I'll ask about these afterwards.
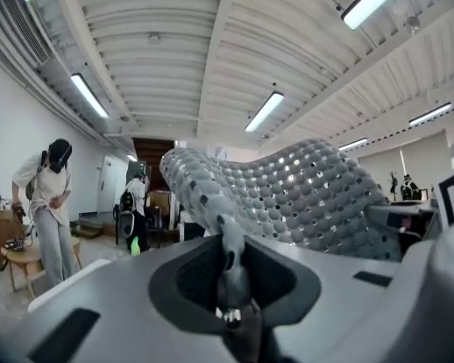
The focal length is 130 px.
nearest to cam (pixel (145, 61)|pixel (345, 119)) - Pixel (145, 61).
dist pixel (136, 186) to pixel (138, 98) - 5.5 ft.
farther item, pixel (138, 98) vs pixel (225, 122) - Pixel (225, 122).
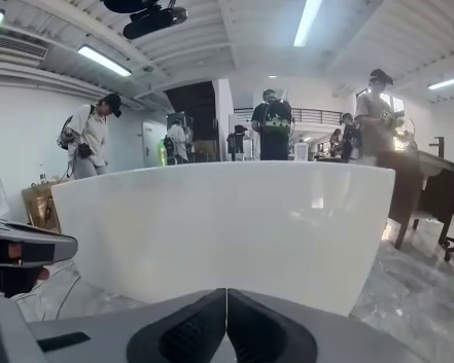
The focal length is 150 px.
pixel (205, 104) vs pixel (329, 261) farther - Pixel (205, 104).
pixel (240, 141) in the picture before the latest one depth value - 12.3 ft.
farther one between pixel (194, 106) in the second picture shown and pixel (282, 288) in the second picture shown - Pixel (194, 106) in the second picture shown.
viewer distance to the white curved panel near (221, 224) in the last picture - 1.3 ft.
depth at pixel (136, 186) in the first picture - 7.3 ft.
